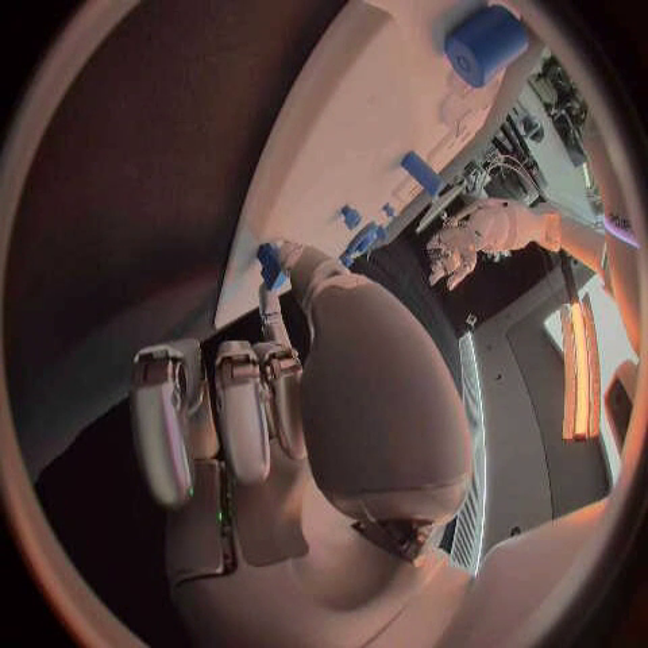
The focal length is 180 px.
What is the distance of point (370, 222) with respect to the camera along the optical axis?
0.273m

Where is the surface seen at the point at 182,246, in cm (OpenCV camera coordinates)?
(-7.4, -3.4, 7.9)

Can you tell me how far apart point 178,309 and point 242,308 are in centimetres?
7.5

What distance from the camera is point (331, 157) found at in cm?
7.6

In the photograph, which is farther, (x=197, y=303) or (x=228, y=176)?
(x=197, y=303)

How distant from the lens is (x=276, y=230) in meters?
0.097

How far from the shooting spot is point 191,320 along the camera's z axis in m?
0.134

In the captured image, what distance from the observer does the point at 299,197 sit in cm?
8.8

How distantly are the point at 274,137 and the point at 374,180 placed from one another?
0.315ft

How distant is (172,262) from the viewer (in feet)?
0.262

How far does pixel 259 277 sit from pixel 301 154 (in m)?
0.110

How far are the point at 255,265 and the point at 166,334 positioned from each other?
8.9 centimetres

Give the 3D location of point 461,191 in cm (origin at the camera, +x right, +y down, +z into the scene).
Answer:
(122.8, -92.5, 113.1)

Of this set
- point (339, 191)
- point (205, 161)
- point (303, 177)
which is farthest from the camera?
point (339, 191)

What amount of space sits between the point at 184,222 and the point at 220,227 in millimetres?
23

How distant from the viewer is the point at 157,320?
10.0cm

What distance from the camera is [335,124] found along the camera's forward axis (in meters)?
0.060

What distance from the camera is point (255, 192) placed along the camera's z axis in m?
0.081

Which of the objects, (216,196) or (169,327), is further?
(169,327)

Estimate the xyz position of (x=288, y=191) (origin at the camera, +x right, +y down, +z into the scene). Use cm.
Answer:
(-1.5, -5.1, 7.8)

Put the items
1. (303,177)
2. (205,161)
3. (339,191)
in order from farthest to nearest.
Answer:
(339,191) → (303,177) → (205,161)

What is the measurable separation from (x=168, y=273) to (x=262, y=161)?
73 millimetres

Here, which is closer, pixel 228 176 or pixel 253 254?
pixel 228 176
